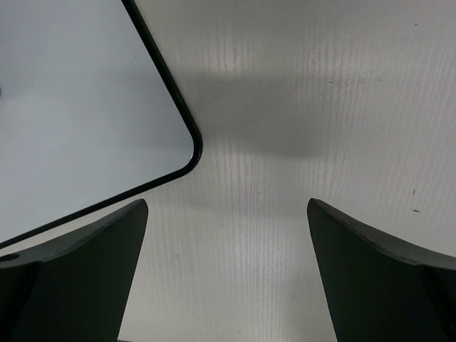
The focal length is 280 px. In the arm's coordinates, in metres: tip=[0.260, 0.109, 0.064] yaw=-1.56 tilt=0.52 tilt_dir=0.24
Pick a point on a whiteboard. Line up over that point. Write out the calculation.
Whiteboard: at (94, 128)
Where the gripper would land: (237, 171)
Error right in the image ≈ -0.105 m
Error up in the image ≈ 0.029 m
Image right, in the arm's axes = (cos(yaw), sin(yaw)) = (cos(-1.56), sin(-1.56)) = (0.011, -1.000)
Image up, in the arm's axes = (-sin(yaw), cos(yaw)) = (1.000, 0.011)
Move = error right × image right + error up × image up = -0.105 × (0.011, -1.000) + 0.029 × (1.000, 0.011) = (0.028, 0.105) m
Target = tip + move = (0.260, 0.109) + (0.028, 0.105) = (0.288, 0.214) m
Distance to move = √(0.028² + 0.105²) = 0.109 m
Already lined up (within 0.02 m)? 0.109 ≥ 0.02, so no
